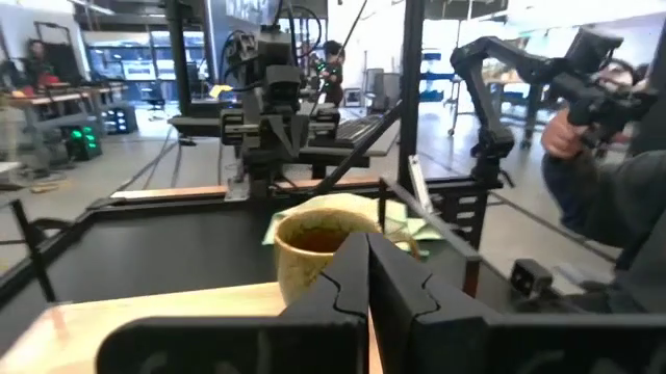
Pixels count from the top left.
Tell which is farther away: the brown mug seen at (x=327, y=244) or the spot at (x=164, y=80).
the spot at (x=164, y=80)
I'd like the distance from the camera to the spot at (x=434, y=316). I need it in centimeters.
around 5.7 centimeters
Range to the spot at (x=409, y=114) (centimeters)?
around 68.0 centimeters
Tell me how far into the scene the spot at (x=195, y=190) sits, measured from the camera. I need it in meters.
around 0.777 meters
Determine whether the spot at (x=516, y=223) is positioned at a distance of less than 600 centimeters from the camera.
yes
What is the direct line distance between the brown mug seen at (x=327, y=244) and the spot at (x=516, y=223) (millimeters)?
around 2412 millimeters
